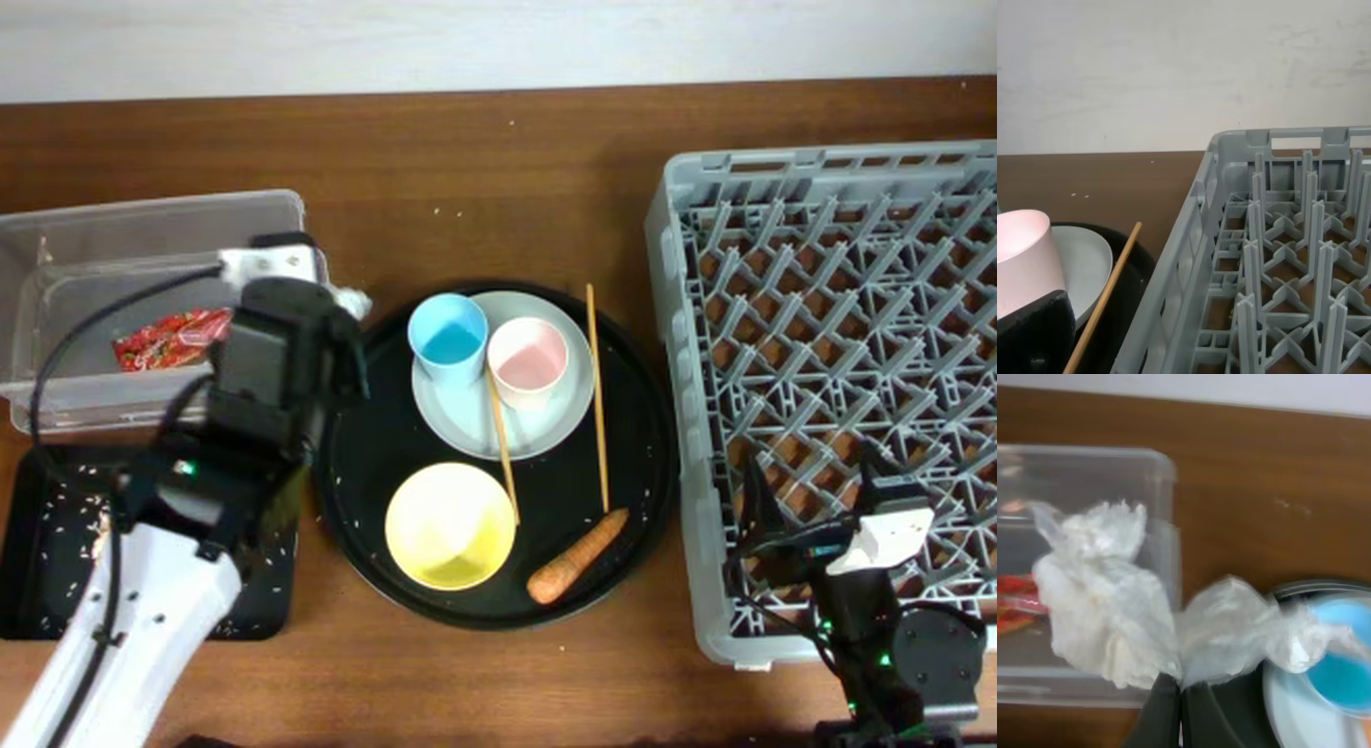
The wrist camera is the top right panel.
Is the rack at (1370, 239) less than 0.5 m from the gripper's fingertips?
yes
